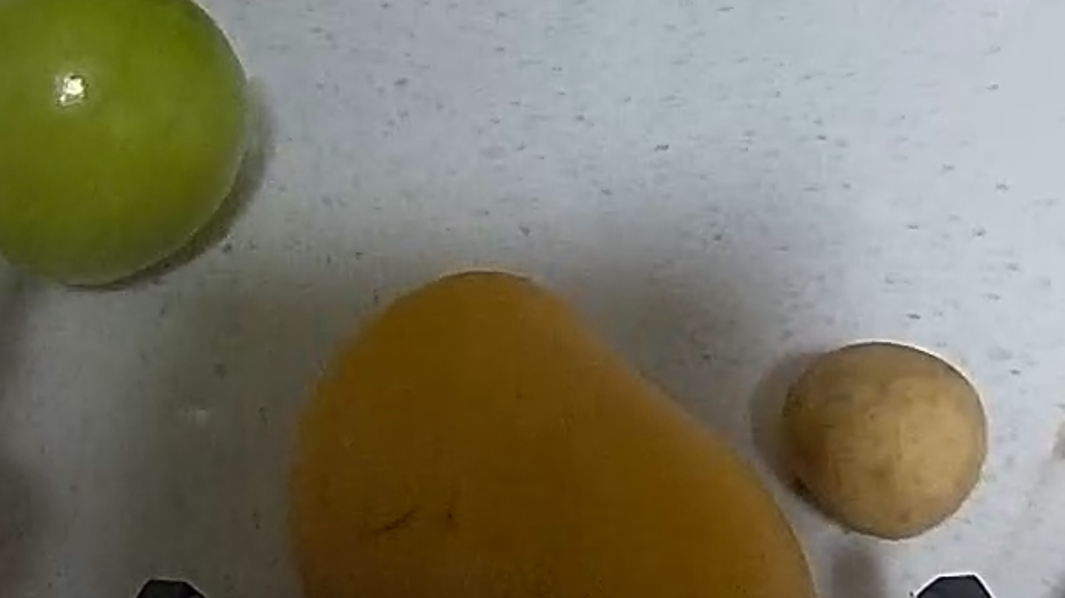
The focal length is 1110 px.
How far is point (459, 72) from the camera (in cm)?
20.5
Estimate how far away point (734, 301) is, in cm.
17.1
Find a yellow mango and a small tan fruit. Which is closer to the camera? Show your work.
Yellow mango: pixel (552, 568), depth ≈ 10.0 cm
Small tan fruit: pixel (881, 437), depth ≈ 13.1 cm
Comparison: 10.0 < 13.1
Answer: yellow mango
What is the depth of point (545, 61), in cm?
20.7
